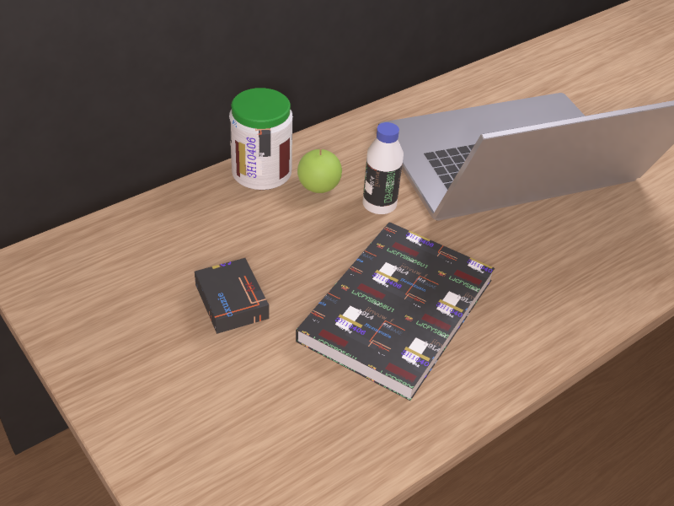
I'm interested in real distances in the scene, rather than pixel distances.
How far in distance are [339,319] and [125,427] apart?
281 millimetres

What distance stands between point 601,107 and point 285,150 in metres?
0.587

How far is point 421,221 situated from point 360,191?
0.106 m

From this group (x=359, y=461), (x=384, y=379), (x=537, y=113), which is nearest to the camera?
(x=359, y=461)

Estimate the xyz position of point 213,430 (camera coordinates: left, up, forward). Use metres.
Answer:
(0.138, -0.198, 0.940)

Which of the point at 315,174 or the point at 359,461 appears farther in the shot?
the point at 315,174

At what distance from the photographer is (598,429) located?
2010 millimetres

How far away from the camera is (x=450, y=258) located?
1.122m

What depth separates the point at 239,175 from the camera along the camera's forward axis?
4.024ft

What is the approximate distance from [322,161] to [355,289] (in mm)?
223

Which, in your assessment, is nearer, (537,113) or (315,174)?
(315,174)

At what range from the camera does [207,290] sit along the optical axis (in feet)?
3.456

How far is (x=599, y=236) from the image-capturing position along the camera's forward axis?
3.949ft

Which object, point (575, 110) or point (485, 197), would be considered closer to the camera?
point (485, 197)

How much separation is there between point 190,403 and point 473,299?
38.0 centimetres

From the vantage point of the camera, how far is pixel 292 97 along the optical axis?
5.717ft

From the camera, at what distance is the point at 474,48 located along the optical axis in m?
2.022

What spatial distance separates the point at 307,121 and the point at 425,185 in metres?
0.626

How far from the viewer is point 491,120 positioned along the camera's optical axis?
1.375 metres

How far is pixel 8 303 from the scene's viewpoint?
3.471 feet

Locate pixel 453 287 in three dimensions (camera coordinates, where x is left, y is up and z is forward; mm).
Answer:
(-150, -44, 1084)

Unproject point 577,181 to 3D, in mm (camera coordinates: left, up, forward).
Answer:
(-352, 104, 1231)

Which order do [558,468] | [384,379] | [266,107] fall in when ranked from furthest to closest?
[558,468], [266,107], [384,379]
